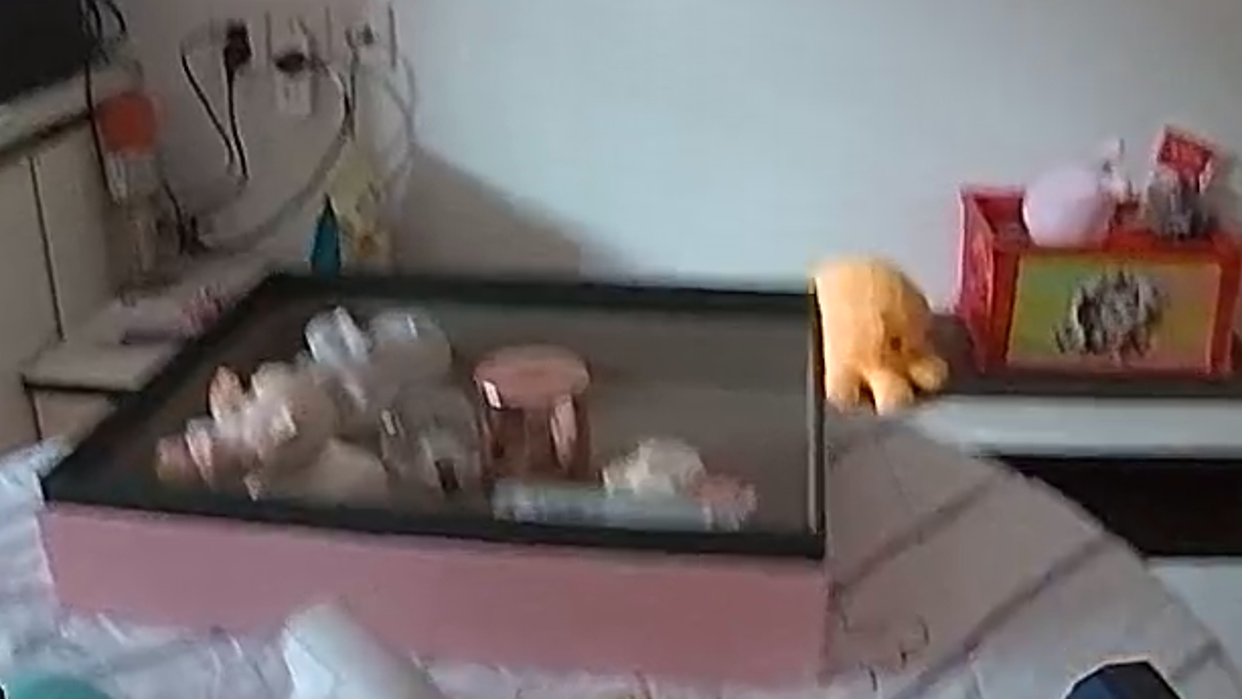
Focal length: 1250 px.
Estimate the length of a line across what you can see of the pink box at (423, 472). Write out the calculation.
Actual size ≈ 30.2 cm
Edges: (66, 457), (823, 490)
Size in pixels = √((823 − 66)² + (490 − 457)²) = 758 px
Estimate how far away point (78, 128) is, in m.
1.474
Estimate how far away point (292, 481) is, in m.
0.466
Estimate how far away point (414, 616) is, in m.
0.409
